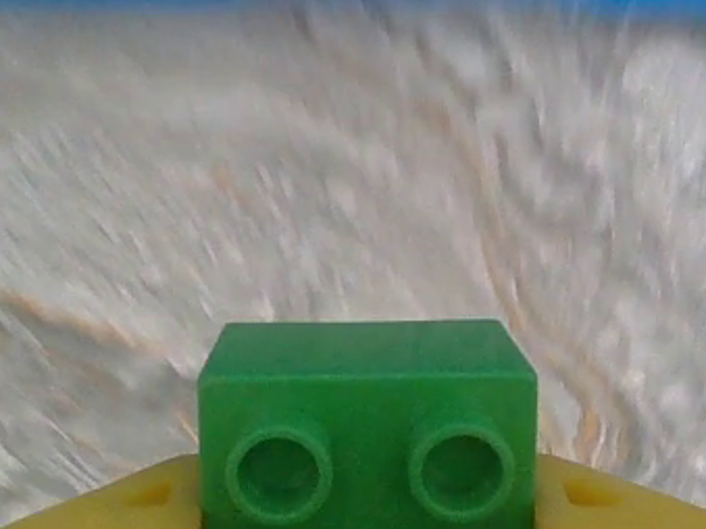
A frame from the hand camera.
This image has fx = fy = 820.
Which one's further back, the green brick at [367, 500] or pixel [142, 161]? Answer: pixel [142, 161]
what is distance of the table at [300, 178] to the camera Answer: 9.0 inches
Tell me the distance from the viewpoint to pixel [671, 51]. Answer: 9.2 inches
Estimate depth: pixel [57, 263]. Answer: 8.9 inches
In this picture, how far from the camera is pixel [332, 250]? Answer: 9.2 inches
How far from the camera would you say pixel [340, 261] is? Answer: 9.2 inches
